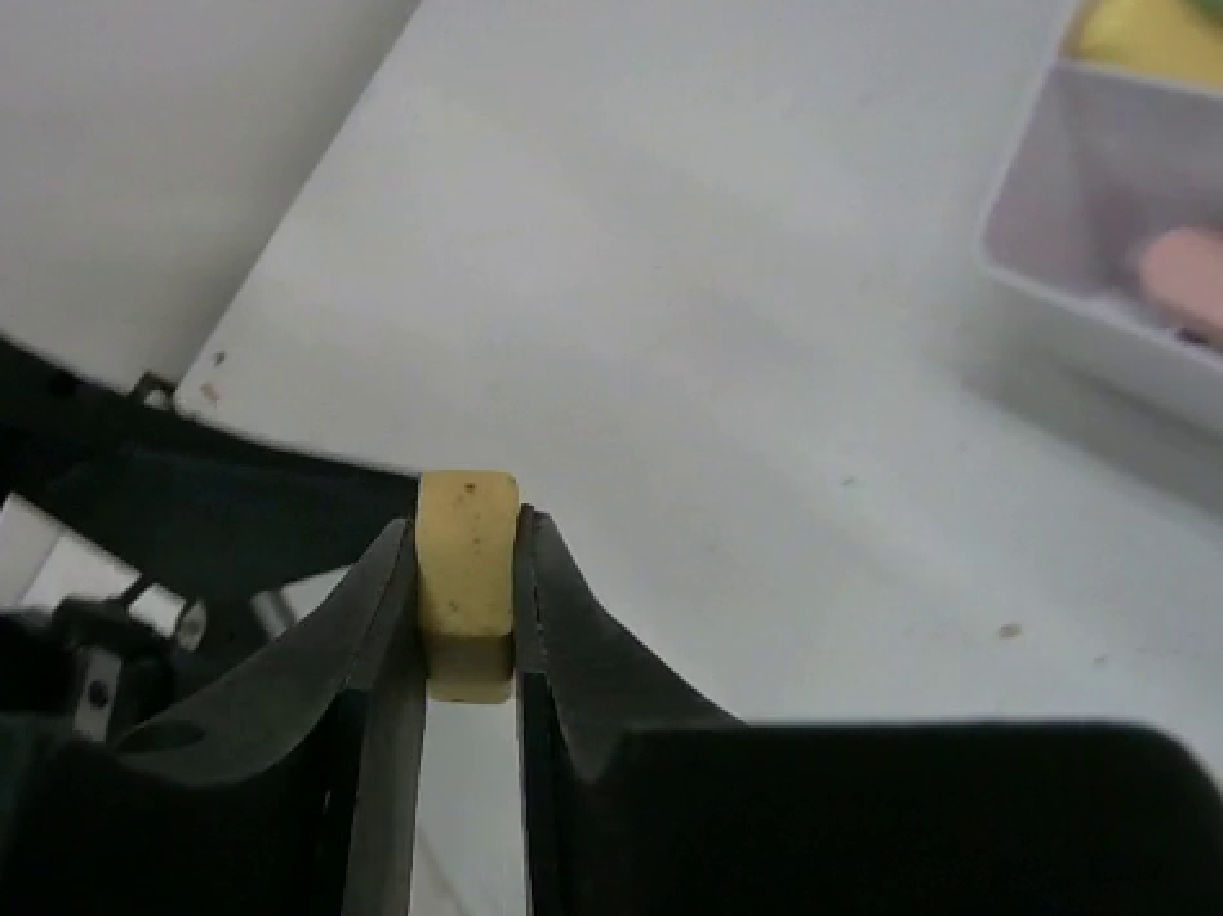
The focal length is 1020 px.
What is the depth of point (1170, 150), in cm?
23.9
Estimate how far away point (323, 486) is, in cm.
20.1
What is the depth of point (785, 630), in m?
0.34
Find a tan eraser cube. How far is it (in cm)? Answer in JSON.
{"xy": [468, 566], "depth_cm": 12.9}
